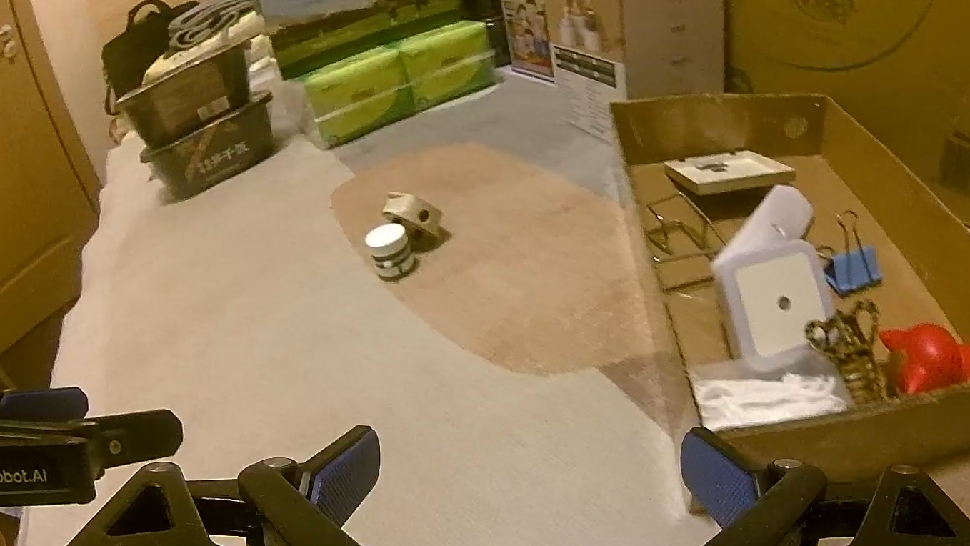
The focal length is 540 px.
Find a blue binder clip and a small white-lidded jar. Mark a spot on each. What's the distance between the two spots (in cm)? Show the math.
Blue binder clip: pixel (851, 271), depth: about 31.2 cm
Small white-lidded jar: pixel (387, 245), depth: about 37.8 cm
Difference in the image plane: about 31.9 cm
Depth difference = 37.8 - 31.2 = 6.6 cm
Total distance = sqrt(difference in the image plane^2 + depth difference^2) = sqrt(31.9^2 + 6.6^2) = 32.6 cm
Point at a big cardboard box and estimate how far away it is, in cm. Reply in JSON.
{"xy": [938, 274], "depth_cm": 28.7}
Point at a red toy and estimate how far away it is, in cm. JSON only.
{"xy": [931, 361], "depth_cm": 21.9}
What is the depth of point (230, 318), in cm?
39.2
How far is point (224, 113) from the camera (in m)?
0.599
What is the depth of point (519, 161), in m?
0.514
